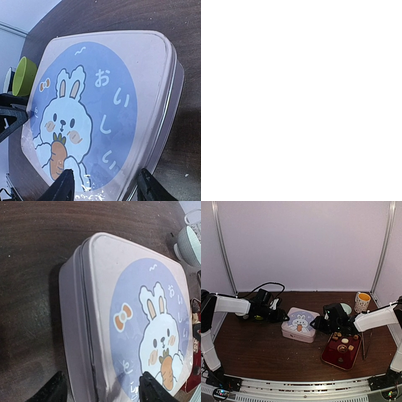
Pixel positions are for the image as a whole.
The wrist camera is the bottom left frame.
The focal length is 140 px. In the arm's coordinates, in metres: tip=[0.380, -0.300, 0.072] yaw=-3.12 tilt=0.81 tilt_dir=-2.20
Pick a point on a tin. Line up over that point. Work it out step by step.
Tin: pixel (131, 323)
Going straight down, the gripper lands at: (103, 379)
Offset right in the picture ≈ 0.025 m
Offset up in the picture ≈ 0.042 m
Picture right, in the arm's axes = (cos(yaw), sin(yaw)) = (cos(-3.12), sin(-3.12)) = (-1.000, -0.022)
Picture up, in the arm's axes = (-sin(yaw), cos(yaw)) = (0.022, -1.000)
Move = offset right · picture right + offset up · picture up = 0.025 · (-1.000, -0.022) + 0.042 · (0.022, -1.000) = (-0.024, -0.043) m
New position = tip + move = (0.380, -0.300) + (-0.024, -0.043) = (0.356, -0.343) m
Length of the move = √((-0.024)² + (-0.043)²) = 0.049 m
Lined up before moving (within 0.02 m)? 0.049 ≥ 0.02, so no
